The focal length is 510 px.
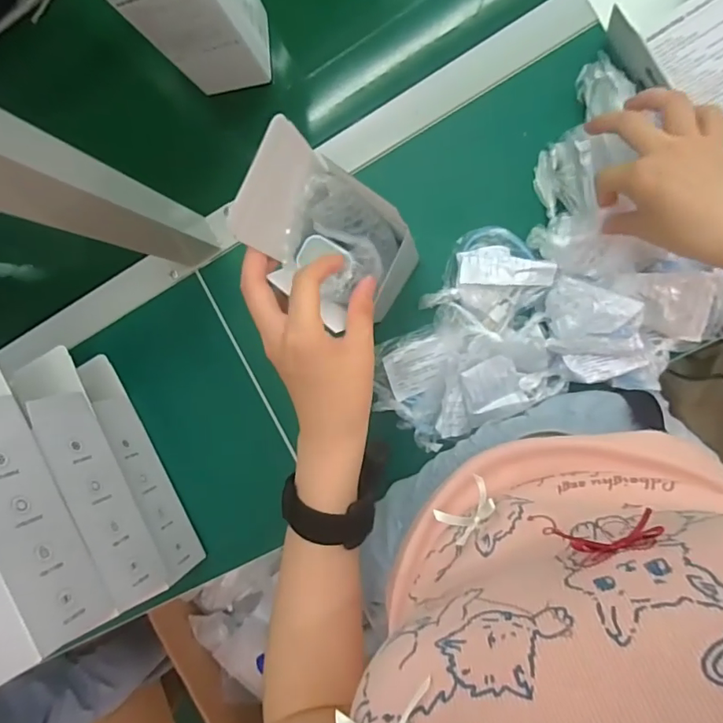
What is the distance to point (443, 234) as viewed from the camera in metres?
0.526

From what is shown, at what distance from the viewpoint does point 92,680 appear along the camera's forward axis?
97.6cm

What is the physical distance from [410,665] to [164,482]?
39.0cm

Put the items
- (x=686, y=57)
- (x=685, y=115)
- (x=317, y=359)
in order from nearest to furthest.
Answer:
(x=317, y=359) → (x=685, y=115) → (x=686, y=57)

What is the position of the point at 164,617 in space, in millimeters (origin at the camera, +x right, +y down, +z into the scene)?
(-428, 552, 1078)

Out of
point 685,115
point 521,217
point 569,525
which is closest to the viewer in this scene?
point 569,525

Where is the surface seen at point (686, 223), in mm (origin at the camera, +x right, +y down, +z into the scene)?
(207, -89, 341)

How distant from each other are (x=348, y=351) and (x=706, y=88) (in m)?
0.339

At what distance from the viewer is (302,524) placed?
1.087 ft

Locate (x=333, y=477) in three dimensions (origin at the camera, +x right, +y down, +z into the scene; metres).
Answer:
(-0.018, 0.073, 0.321)

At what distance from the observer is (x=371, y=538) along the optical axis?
445 mm

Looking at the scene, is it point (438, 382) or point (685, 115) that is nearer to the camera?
point (685, 115)

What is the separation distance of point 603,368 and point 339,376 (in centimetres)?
25.9

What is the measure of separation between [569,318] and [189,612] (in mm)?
1064

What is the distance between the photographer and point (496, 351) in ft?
1.482

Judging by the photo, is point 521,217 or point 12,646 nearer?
point 12,646

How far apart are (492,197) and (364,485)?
0.316 m

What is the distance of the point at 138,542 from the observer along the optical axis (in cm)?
44.8

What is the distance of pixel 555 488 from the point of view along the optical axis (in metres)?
0.305

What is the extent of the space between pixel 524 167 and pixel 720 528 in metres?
0.382

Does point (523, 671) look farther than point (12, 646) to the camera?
No

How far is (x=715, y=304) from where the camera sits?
438 mm

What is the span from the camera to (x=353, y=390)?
1.026 feet
